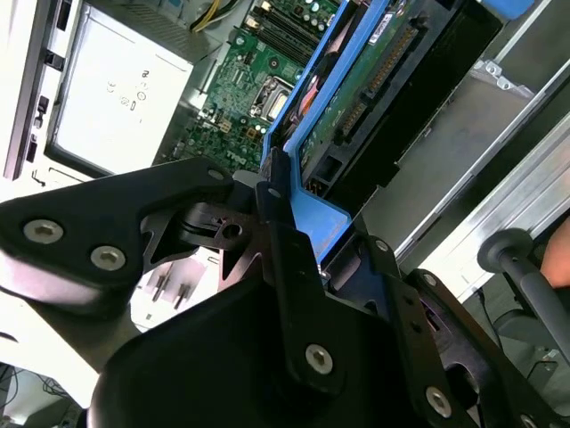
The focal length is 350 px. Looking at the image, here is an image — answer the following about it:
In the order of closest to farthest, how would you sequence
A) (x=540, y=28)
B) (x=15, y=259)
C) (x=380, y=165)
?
(x=15, y=259)
(x=380, y=165)
(x=540, y=28)

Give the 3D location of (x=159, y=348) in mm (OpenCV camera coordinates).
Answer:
(-21, 23, 59)

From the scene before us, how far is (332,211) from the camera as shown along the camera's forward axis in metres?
0.13

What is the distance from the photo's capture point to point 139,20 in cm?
27.7

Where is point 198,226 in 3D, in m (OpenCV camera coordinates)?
(-0.025, 0.004, 0.104)

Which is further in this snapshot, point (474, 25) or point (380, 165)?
point (380, 165)

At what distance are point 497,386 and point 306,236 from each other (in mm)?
60

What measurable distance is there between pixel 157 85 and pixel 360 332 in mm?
247

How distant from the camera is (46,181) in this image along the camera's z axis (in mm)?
291

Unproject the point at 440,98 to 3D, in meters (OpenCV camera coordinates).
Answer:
(0.054, -0.039, 0.121)

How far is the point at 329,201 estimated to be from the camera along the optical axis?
5.53 inches

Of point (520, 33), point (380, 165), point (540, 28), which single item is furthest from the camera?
point (540, 28)

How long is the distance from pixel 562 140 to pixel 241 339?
1.805 ft

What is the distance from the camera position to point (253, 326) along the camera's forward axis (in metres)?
0.07

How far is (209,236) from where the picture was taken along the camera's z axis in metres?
0.11

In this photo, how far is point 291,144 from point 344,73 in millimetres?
39

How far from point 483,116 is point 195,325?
356mm

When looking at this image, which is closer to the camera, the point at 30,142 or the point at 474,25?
the point at 474,25

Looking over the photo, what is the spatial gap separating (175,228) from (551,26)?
37.8 cm

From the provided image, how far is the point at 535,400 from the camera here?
0.09m

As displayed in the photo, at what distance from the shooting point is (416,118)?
0.409 feet

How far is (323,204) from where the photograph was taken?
0.13m

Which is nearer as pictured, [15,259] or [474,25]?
[15,259]
